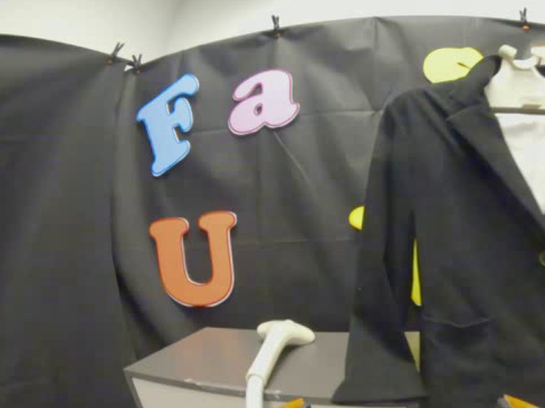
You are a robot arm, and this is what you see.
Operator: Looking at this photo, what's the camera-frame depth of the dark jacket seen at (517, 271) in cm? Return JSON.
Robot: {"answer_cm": 34.0}
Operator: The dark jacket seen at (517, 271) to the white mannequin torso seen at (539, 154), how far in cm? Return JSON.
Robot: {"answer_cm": 18.6}
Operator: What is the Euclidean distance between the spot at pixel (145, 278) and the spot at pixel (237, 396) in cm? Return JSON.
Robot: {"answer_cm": 65.4}
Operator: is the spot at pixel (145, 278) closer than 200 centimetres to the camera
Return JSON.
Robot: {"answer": true}
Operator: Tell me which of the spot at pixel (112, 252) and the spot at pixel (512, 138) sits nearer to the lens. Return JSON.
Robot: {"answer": "spot at pixel (512, 138)"}
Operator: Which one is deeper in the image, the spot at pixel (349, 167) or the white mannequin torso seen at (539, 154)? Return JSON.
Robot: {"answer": "spot at pixel (349, 167)"}
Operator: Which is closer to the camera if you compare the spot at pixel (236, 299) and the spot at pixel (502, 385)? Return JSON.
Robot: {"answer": "spot at pixel (502, 385)"}
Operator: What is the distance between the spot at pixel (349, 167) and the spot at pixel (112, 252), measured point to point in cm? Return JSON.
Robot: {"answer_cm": 76.2}
